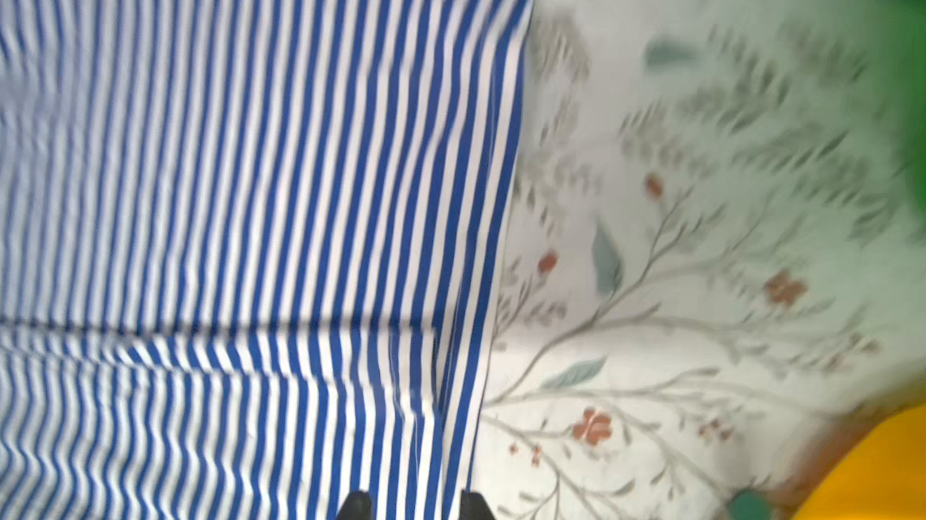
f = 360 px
Does the striped cloth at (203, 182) lie closer than 30 centimetres to the tips of the claw? (Y/N)
=> Y
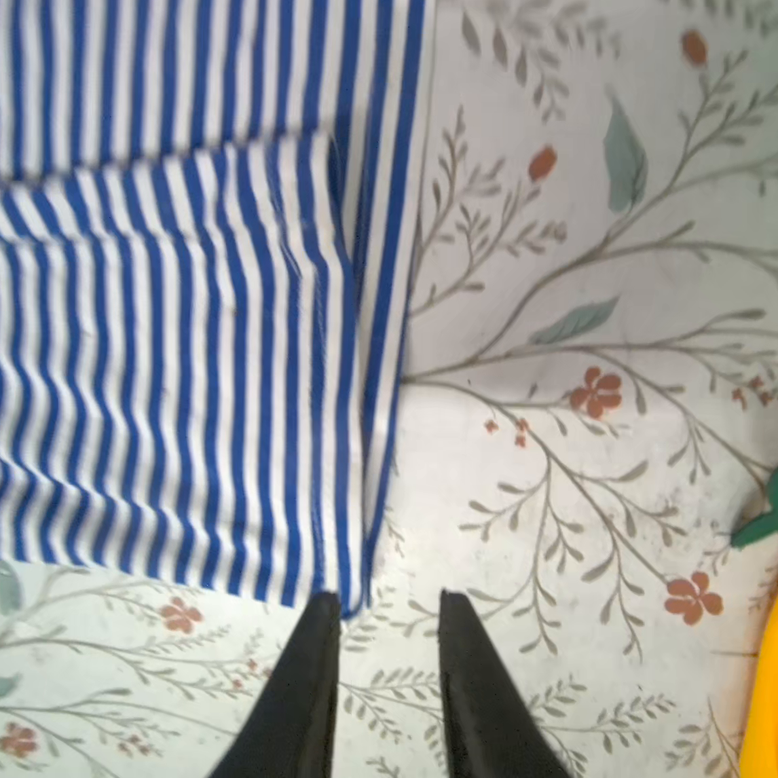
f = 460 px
Does the striped cloth at (52, 372) lie closer than 5.6 centimetres to the tips of the claw? (Y/N)
=> N
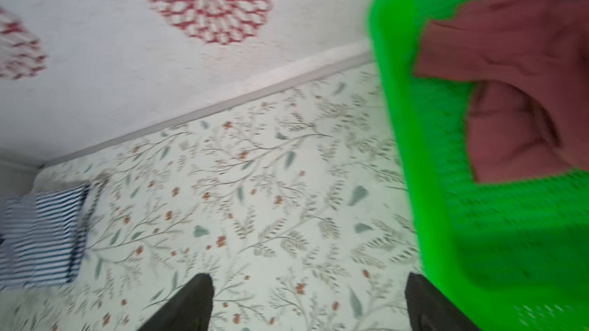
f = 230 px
Does the maroon cloth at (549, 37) lie closer than 70 centimetres to the tips of the claw? (Y/N)
=> Y
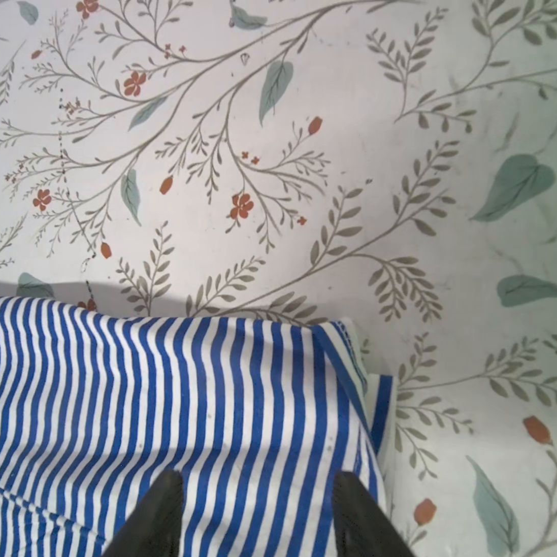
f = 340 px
Does the striped cloth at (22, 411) lie closer than 30 centimetres to the tips of the claw? (Y/N)
=> Y
